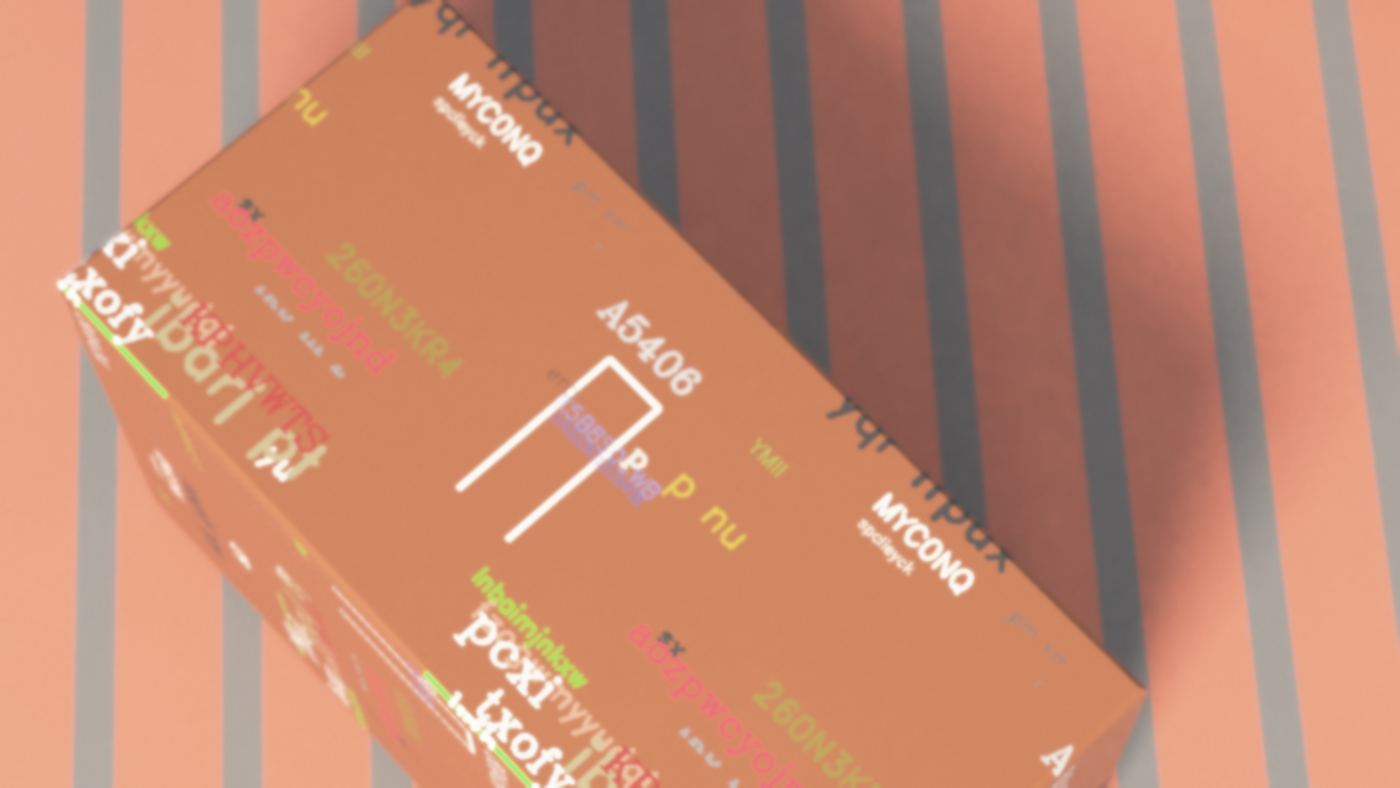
Q: Which sits closer to the camera, the point at (x=1260, y=417) or the point at (x=148, y=218), in this frame? Answer in a sentence.
A: It's the point at (x=148, y=218).
Q: Going by depth from the camera, is the point at (x=440, y=314) the nearer one relative to the point at (x=644, y=180)?
A: yes
Q: i need the depth for the point at (x=912, y=535)
Answer in a sentence.
A: The camera is 36.7 cm from the point at (x=912, y=535).
Q: Compute the depth of the point at (x=371, y=77) in camera coordinates. Answer in a sentence.
A: The camera is 38.8 cm from the point at (x=371, y=77).
Q: How far back from the lens is the point at (x=603, y=426)? Answer in a sentence.
A: It's roughly 37.2 cm from the lens.
Q: I want to know how far the point at (x=912, y=535) is from the point at (x=148, y=218). Tell me briefly.
A: Best guess: 9.5 cm.
Q: In the actual world, the point at (x=603, y=426) is how far from the point at (x=371, y=77)? Tell me briefly.
A: Somewhere around 5.2 cm.
